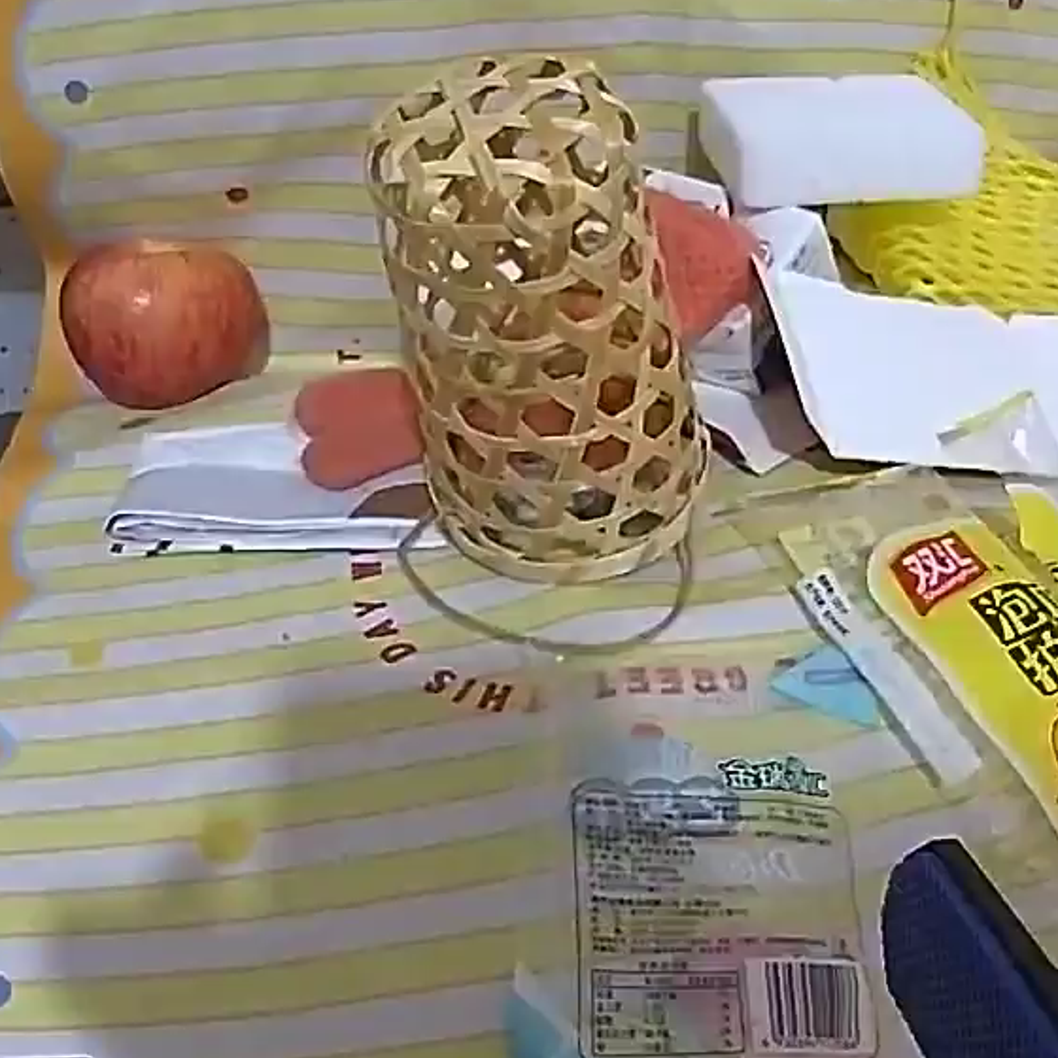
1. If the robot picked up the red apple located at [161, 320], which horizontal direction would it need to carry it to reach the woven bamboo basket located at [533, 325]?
right
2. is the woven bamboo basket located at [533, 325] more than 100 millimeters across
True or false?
false
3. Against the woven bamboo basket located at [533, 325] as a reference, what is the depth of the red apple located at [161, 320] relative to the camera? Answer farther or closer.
farther
